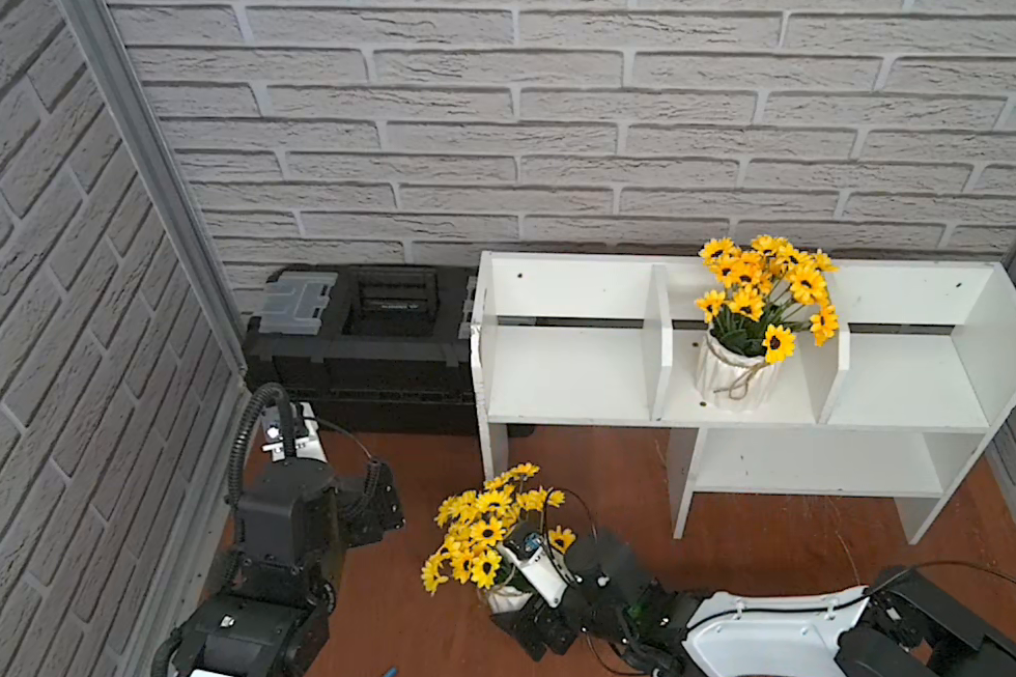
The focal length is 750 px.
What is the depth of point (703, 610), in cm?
67.6
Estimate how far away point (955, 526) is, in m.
1.05
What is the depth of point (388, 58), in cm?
90.5
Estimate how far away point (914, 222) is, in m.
1.07
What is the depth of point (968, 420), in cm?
84.0
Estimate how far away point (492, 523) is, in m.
0.80
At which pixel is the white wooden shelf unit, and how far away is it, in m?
(922, 359), 0.902 m
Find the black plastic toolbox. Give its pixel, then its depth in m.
(347, 348), 1.016 m
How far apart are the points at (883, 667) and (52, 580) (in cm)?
82.9
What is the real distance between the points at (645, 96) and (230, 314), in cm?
70.8
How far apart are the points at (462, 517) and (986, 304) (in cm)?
64.0
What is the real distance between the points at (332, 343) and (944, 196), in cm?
87.0
